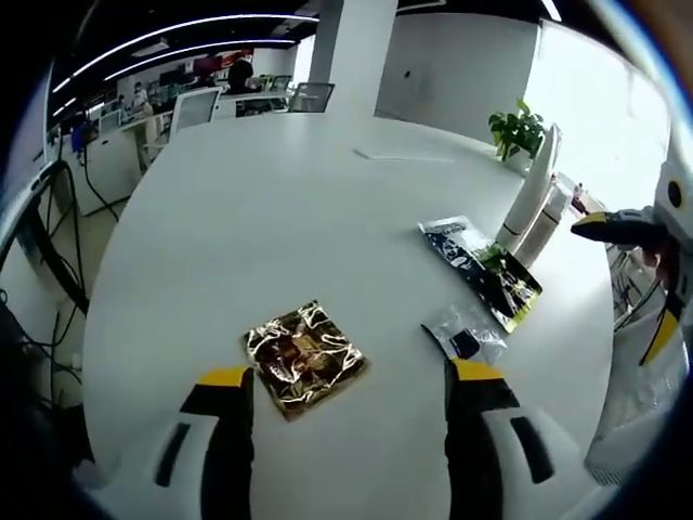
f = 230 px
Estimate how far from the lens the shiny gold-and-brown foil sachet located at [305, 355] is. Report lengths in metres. ~0.133 metres
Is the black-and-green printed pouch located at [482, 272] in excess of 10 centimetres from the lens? yes
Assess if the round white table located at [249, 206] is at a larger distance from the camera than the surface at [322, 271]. yes
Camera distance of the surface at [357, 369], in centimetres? ~13.3 centimetres
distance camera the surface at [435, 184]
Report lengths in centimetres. ~37.9 centimetres
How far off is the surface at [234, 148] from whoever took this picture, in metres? ~0.391 metres
